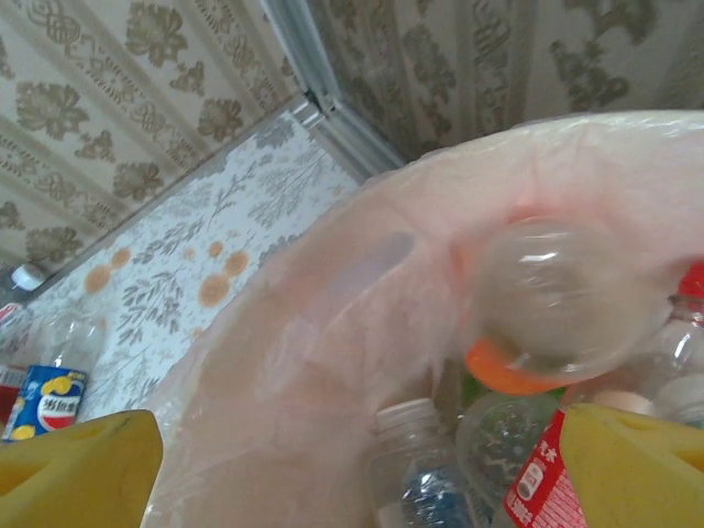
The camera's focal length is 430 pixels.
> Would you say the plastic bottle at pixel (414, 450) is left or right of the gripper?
Confirmed: right.
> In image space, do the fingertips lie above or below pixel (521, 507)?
In the camera image, the fingertips are above pixel (521, 507).
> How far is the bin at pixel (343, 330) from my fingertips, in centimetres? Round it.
The gap is 10 cm.
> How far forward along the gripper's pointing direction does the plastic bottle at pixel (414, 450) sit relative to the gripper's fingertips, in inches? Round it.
The plastic bottle at pixel (414, 450) is 4 in ahead.
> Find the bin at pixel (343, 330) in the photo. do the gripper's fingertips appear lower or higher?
In the photo, the gripper's fingertips appear lower than the bin at pixel (343, 330).
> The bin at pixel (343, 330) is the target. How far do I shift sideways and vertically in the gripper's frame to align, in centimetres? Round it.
In the gripper's own frame, pointing the fingers straight at the bin at pixel (343, 330) calls for a shift of 1 cm left and 4 cm down.
